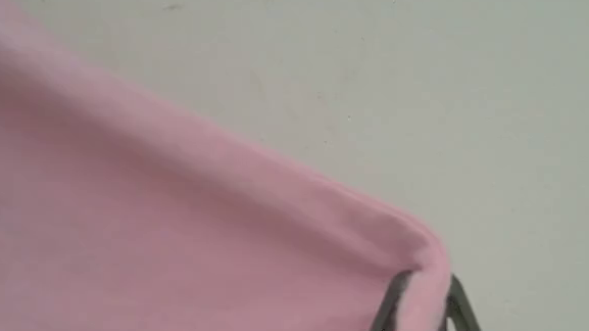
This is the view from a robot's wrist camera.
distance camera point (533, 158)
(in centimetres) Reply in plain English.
Relative to the camera, point (533, 158) sits at a depth of 20.4 centimetres.

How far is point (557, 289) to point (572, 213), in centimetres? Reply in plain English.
The vector from point (557, 289) to point (572, 213) has a length of 3.4 centimetres.

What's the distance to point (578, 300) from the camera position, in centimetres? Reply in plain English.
Relative to the camera, point (578, 300) sits at a depth of 19.4 centimetres.

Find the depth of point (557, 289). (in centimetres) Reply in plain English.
The range from the camera to point (557, 289) is 19.6 centimetres.

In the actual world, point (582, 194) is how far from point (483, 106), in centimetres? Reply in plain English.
distance from point (582, 194) to point (483, 106) is roughly 5.8 centimetres

